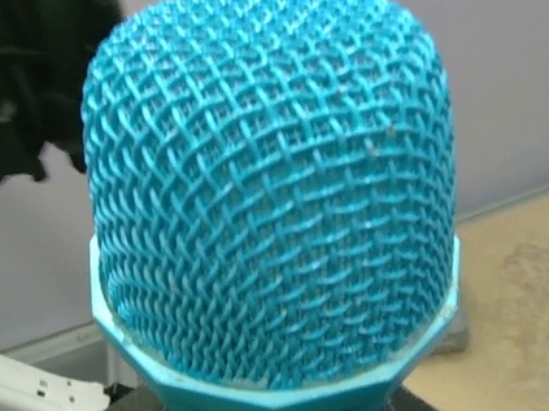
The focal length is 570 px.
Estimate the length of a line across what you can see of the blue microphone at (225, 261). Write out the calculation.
True span ~ 5.1 cm
Edge pixels: (91, 268), (456, 250)
Span in pixels = sqrt((456 - 91)**2 + (268 - 250)**2) = 365 px
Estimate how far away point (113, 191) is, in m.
0.069
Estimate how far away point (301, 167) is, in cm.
6.3
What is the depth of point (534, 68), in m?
0.816
